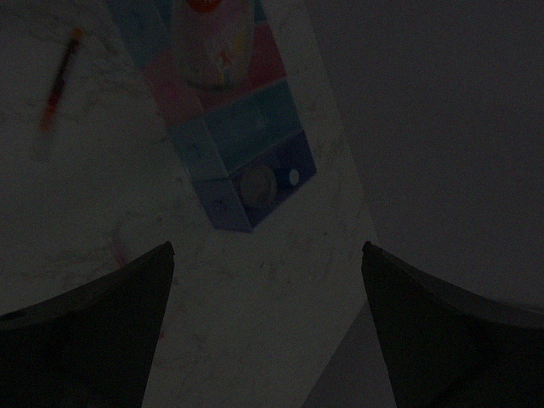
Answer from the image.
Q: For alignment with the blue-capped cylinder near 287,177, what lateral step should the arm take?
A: 2.8 cm to the right
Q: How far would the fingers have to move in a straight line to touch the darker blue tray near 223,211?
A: 27.6 cm
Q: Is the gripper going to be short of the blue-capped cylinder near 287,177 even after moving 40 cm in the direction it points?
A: no
